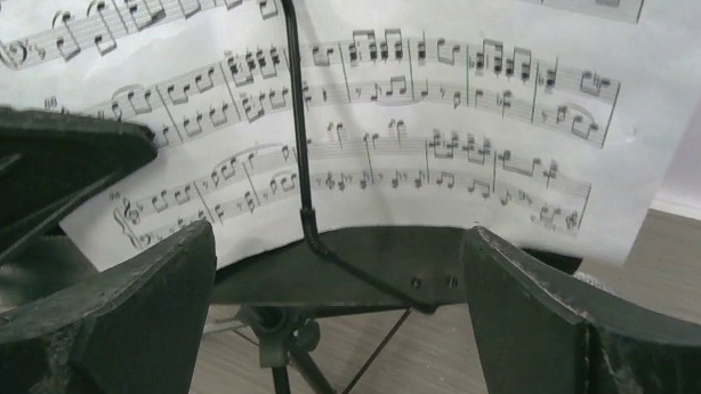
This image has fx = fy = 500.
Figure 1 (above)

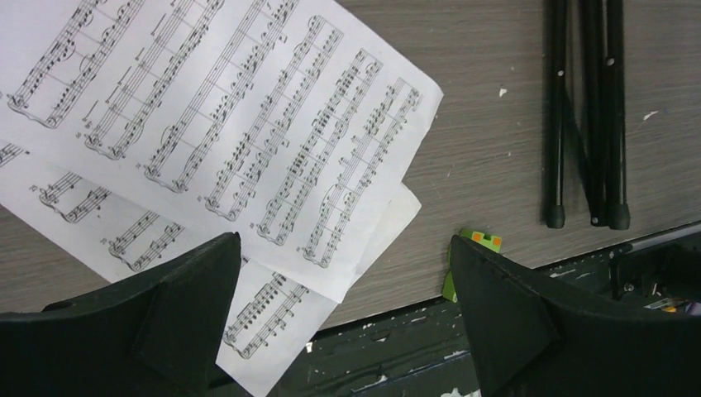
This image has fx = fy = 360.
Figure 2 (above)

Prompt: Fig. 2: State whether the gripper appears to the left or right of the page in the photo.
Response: right

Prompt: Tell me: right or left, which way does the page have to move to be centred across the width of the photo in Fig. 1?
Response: left

